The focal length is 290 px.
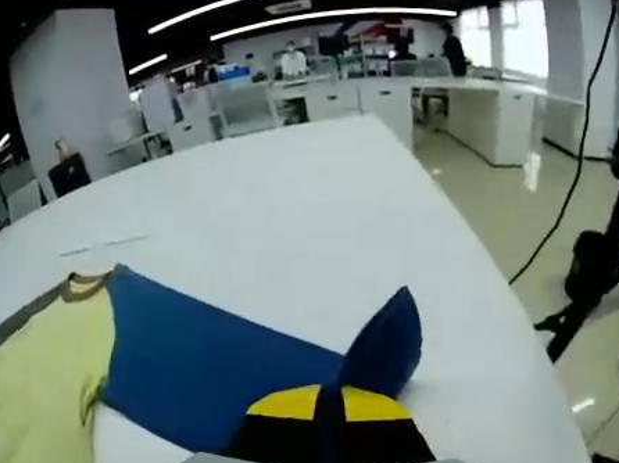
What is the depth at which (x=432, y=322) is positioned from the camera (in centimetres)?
21.7

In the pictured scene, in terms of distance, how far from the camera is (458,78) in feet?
8.477

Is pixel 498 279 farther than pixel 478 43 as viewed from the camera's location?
No

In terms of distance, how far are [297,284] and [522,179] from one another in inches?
102.17

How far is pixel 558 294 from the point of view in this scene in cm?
102.6

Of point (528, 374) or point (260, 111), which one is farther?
point (260, 111)

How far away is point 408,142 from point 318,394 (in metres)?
2.413

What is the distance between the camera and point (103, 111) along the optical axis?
2.381m

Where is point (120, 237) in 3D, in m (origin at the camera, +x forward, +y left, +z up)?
(0.471, 0.354, -0.006)

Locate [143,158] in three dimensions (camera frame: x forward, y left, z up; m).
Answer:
(2.877, 1.863, 0.841)

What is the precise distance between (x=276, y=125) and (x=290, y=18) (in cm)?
462.5

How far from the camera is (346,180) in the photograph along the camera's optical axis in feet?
1.580

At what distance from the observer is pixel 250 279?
0.306 metres

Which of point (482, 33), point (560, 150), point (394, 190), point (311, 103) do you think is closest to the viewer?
point (394, 190)

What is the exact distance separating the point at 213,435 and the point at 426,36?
6919 mm

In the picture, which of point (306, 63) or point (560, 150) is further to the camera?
point (306, 63)

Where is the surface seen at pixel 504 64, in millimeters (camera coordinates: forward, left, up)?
(3650, -3280, 2961)

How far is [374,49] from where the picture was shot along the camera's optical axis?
492.1 cm

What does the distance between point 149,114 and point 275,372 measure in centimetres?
260.7

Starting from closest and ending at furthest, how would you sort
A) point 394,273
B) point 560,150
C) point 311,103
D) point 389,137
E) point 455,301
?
point 455,301
point 394,273
point 389,137
point 311,103
point 560,150

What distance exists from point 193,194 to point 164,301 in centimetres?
31.8

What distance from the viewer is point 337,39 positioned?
5.201m

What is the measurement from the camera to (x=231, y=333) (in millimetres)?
242
